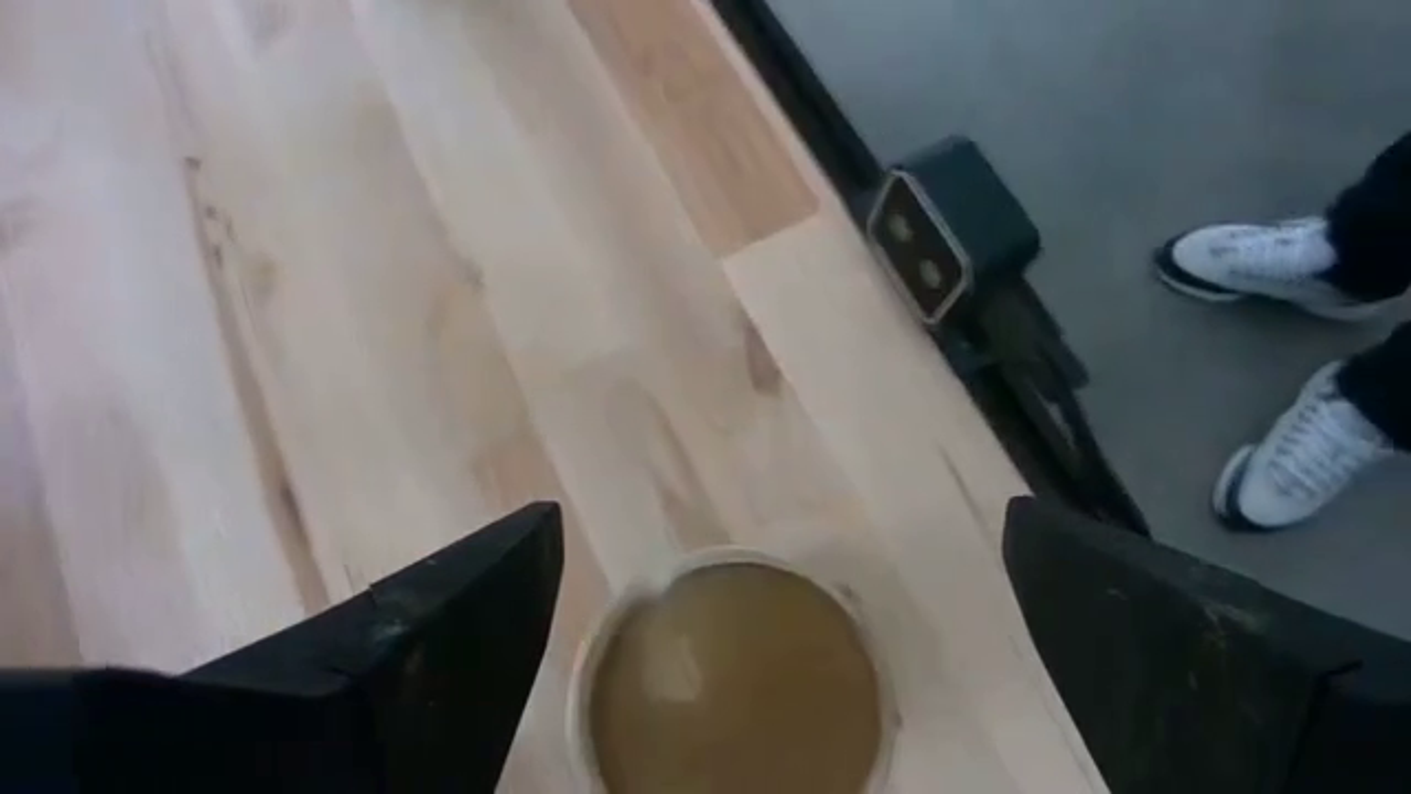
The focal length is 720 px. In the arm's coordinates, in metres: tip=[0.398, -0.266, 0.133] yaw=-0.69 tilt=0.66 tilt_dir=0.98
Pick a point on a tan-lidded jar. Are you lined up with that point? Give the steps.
Tan-lidded jar: pixel (735, 676)
Where the gripper would land if it went straight down: (776, 585)
Offset right in the image ≈ -0.008 m
Offset up in the image ≈ -0.022 m
Image right, in the arm's axes = (cos(yaw), sin(yaw)) = (cos(-0.69), sin(-0.69)) = (0.771, -0.637)
Image up, in the arm's axes = (-sin(yaw), cos(yaw)) = (0.637, 0.771)
Move = offset right × image right + offset up × image up = -0.008 × (0.771, -0.637) + (-0.022) × (0.637, 0.771) = (-0.020, -0.012) m
Goal = tip + move = (0.398, -0.266) + (-0.020, -0.012) = (0.378, -0.278) m
Length of the move = √((-0.020)² + (-0.012)²) = 0.023 m
Lined up (within 0.02 m)? 0.023 ≥ 0.02, so no
